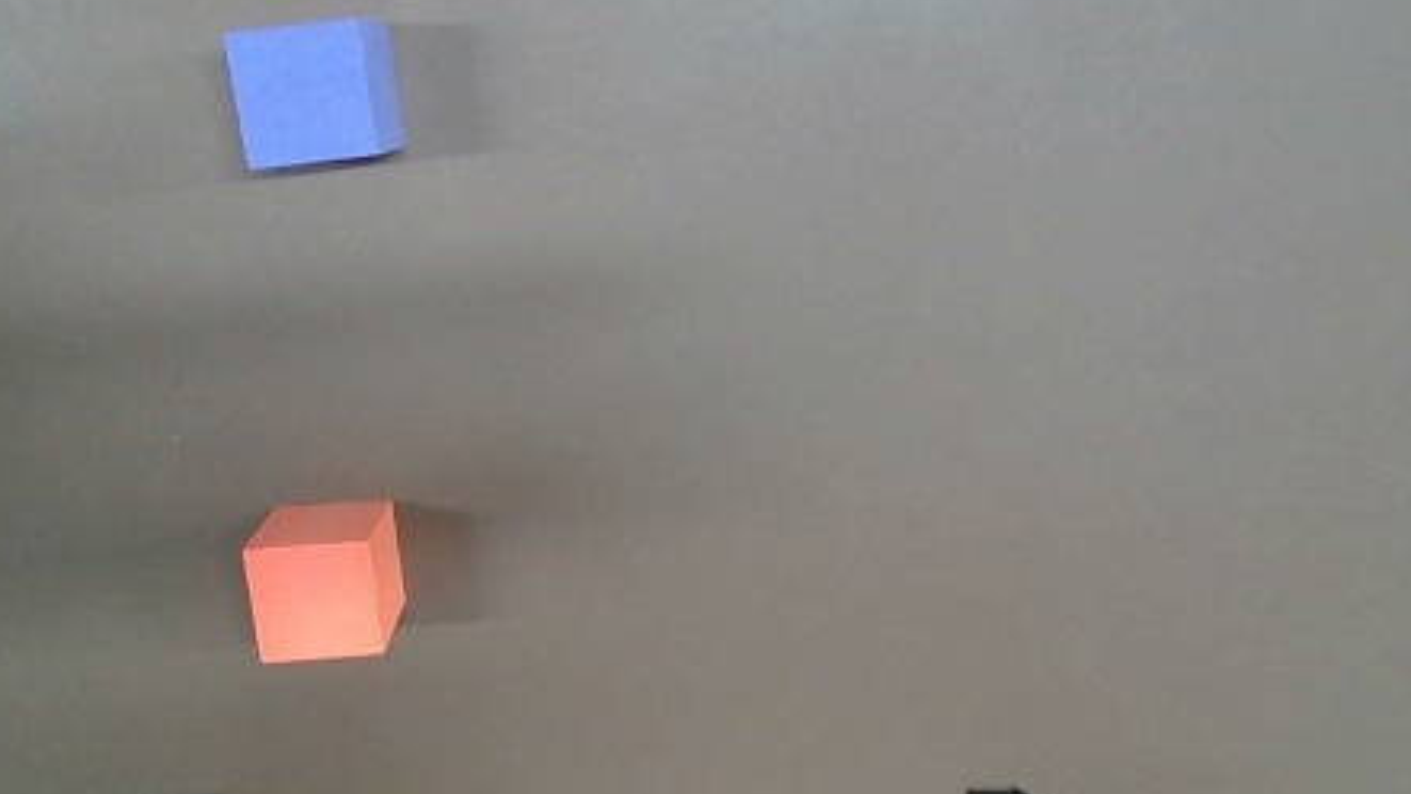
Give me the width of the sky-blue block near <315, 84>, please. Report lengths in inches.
2.7
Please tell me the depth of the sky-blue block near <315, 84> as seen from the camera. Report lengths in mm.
540
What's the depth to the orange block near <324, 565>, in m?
0.597
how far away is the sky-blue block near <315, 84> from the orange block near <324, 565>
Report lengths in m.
0.227
